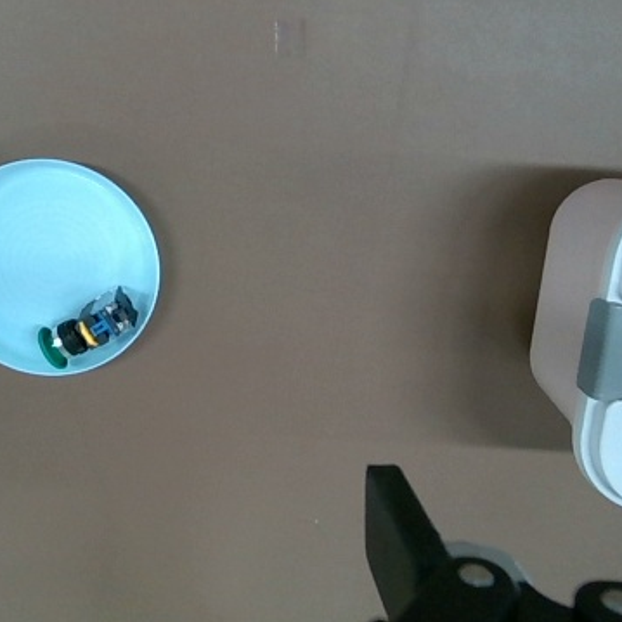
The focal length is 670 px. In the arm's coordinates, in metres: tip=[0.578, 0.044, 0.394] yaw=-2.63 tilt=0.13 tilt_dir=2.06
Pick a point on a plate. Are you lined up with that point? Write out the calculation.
Plate: at (30, 227)
Spot straight below the gripper: (204, 195)
Error right in the image ≈ -0.147 m
Error up in the image ≈ -0.025 m
Image right, in the arm's axes = (cos(yaw), sin(yaw)) = (cos(-2.63), sin(-2.63)) = (-0.872, -0.490)
Image up, in the arm's axes = (-sin(yaw), cos(yaw)) = (0.490, -0.872)
Move = error right * image right + error up * image up = -0.147 * (-0.872, -0.490) + (-0.025) * (0.490, -0.872) = (0.116, 0.094) m
Goal = tip + move = (0.578, 0.044) + (0.116, 0.094) = (0.694, 0.138) m
Length of the move = sqrt(0.116^2 + 0.094^2) = 0.149 m
Lined up (within 0.02 m)? 0.149 >= 0.02, so no
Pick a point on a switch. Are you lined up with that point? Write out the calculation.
Switch: at (89, 330)
Spot straight below the gripper: (204, 195)
Error right in the image ≈ -0.095 m
Error up in the image ≈ -0.105 m
Image right, in the arm's axes = (cos(yaw), sin(yaw)) = (cos(-2.63), sin(-2.63)) = (-0.872, -0.490)
Image up, in the arm's axes = (-sin(yaw), cos(yaw)) = (0.490, -0.872)
Move = error right * image right + error up * image up = -0.095 * (-0.872, -0.490) + (-0.105) * (0.490, -0.872) = (0.031, 0.138) m
Goal = tip + move = (0.578, 0.044) + (0.031, 0.138) = (0.609, 0.182) m
Length of the move = sqrt(0.031^2 + 0.138^2) = 0.141 m
Lined up (within 0.02 m)? 0.141 >= 0.02, so no
